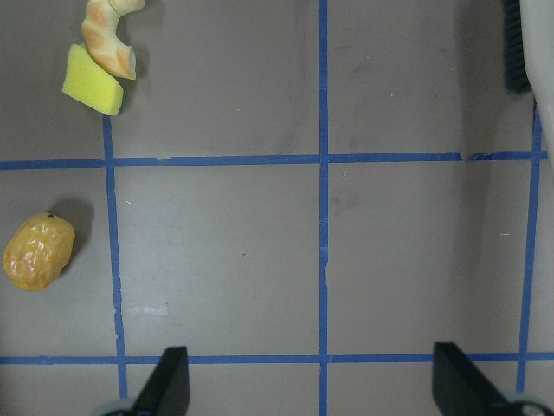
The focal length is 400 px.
1. Give the vertical distance between the gripper's pointing direction and the croissant located at 116,56 in the hand-mounted camera view. In cm, please.
Up 19.1 centimetres
2. For alignment with the croissant located at 116,56, is a rightward move of the end effector required? (yes/no)
No
3. Looking down the gripper's axis, how far ahead of the tips is the croissant located at 116,56? In cm, please.
27.5 centimetres
